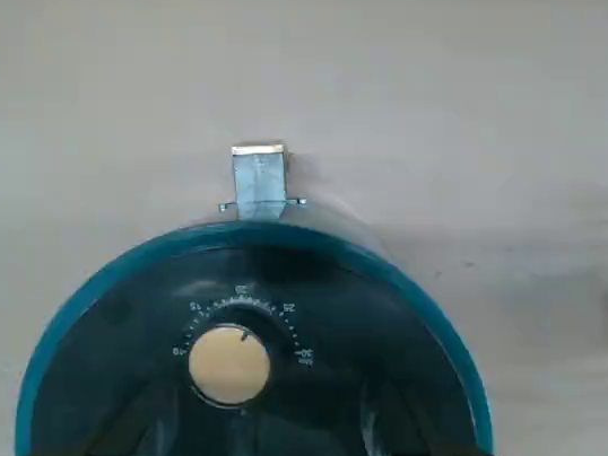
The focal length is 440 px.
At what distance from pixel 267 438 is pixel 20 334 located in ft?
1.29

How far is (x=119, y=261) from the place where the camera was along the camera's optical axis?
179 millimetres

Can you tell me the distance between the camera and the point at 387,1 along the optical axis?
419mm

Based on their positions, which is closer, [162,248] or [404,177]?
[162,248]

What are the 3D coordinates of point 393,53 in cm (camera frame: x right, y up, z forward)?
(8.5, 16.5, 42.2)

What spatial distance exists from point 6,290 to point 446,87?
1.610 feet

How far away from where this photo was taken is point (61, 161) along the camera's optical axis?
43.7 cm

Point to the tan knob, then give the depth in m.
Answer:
(228, 366), 0.158 m

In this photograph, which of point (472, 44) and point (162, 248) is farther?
point (472, 44)

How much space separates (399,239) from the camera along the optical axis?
434 millimetres

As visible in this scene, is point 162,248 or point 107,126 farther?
point 107,126

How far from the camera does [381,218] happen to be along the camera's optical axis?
17.07 inches

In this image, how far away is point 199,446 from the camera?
181 mm

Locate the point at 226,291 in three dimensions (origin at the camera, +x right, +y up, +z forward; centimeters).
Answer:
(-3.1, -2.6, 17.6)

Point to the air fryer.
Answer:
[410, 364]

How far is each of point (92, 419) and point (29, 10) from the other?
41.9cm

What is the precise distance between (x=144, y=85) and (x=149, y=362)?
33.1 centimetres

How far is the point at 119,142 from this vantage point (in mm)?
434

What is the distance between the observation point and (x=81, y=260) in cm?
44.3
